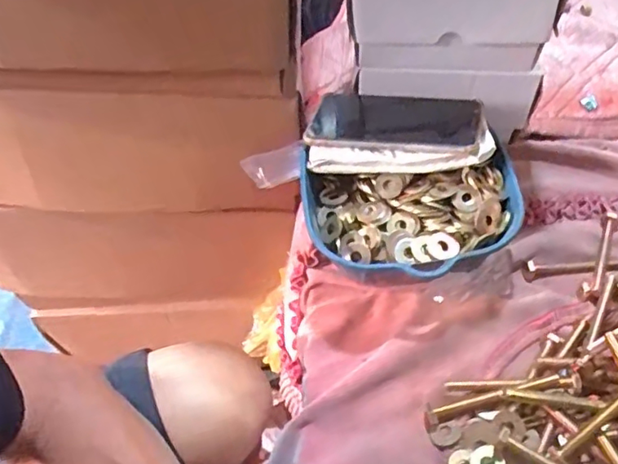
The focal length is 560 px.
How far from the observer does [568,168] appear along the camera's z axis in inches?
22.60

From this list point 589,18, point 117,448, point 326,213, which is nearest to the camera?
point 117,448

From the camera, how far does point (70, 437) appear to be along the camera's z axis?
1.176 ft

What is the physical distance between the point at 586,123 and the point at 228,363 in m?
0.47

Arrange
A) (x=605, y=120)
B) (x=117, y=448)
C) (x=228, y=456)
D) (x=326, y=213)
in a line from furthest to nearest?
(x=605, y=120) > (x=326, y=213) > (x=228, y=456) > (x=117, y=448)

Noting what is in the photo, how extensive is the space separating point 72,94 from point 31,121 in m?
0.05

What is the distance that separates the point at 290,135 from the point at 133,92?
153 mm

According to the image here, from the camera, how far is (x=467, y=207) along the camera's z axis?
478mm

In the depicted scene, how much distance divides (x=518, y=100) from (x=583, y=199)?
120 millimetres

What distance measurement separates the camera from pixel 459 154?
1.542ft

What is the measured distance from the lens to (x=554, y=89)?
2.129 ft

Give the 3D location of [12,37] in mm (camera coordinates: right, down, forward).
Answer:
(-234, -155, 474)

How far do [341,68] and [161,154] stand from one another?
0.783ft

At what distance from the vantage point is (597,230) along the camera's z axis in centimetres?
52.5

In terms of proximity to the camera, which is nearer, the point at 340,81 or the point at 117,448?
the point at 117,448

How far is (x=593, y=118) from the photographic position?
0.62m

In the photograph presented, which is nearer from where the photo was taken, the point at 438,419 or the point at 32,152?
the point at 438,419

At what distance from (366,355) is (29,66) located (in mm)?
371

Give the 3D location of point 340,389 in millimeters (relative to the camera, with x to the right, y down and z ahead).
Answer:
(27, 126, 442)

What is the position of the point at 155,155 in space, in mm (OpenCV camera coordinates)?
(-153, -77, 586)

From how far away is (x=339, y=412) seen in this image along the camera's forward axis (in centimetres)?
43.8

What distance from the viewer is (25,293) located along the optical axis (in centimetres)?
75.4

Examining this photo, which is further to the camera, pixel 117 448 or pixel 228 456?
pixel 228 456
